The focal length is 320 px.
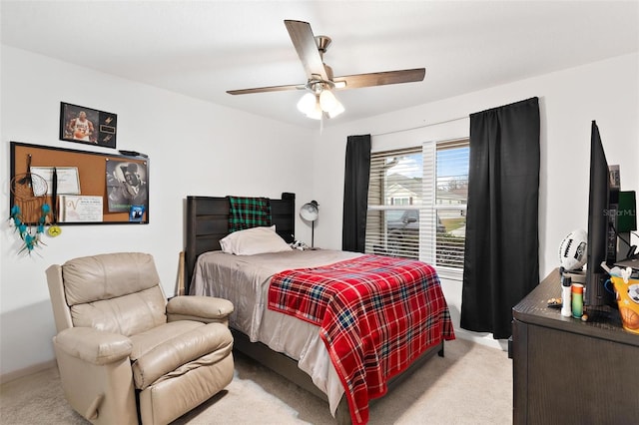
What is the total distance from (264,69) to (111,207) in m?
1.86

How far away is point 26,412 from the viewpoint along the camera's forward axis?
80.2 inches

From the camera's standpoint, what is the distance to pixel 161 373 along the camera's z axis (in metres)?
1.80

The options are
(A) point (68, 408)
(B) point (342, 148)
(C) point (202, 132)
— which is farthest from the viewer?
(B) point (342, 148)

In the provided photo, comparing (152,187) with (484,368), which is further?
(152,187)

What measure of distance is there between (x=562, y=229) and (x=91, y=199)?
13.5 feet

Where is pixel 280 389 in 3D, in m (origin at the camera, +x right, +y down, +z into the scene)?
(-0.29, 1.32, 2.35)

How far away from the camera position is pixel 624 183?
247 centimetres

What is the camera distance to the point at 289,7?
6.22 feet

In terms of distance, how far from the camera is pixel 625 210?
1.45 m

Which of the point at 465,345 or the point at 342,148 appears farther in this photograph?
the point at 342,148

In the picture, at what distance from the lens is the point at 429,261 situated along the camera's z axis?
142 inches

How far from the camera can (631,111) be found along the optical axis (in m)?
2.45

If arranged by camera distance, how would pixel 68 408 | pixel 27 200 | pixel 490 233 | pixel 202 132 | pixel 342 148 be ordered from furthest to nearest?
pixel 342 148
pixel 202 132
pixel 490 233
pixel 27 200
pixel 68 408

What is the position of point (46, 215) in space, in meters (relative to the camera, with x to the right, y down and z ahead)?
(-2.18, 0.03, 2.53)

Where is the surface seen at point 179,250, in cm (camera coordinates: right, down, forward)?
(-150, 41, 339)

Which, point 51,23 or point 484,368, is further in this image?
point 484,368

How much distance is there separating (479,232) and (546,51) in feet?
5.26

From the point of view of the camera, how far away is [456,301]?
339 cm

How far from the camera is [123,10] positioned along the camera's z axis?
6.38ft

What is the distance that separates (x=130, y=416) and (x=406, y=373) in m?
1.80

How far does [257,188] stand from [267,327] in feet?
7.17

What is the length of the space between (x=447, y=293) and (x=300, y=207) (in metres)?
2.27
